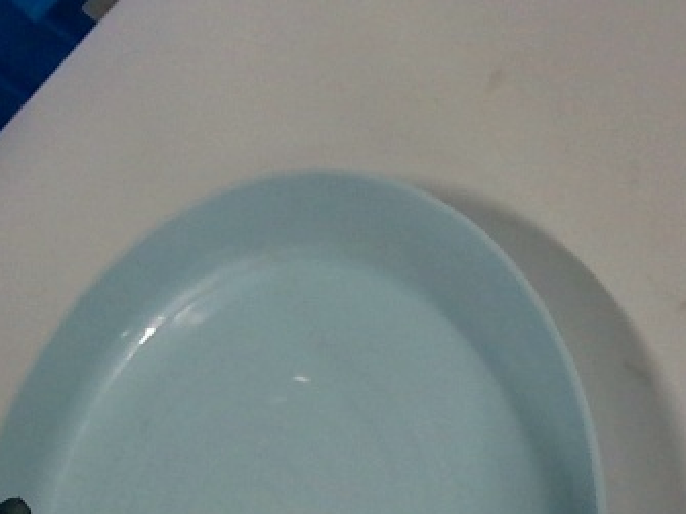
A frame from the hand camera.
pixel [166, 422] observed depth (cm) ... 22.3
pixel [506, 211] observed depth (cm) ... 19.1
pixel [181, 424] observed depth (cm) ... 21.9
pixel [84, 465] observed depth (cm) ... 23.4
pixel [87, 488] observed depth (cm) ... 23.0
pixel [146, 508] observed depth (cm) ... 21.3
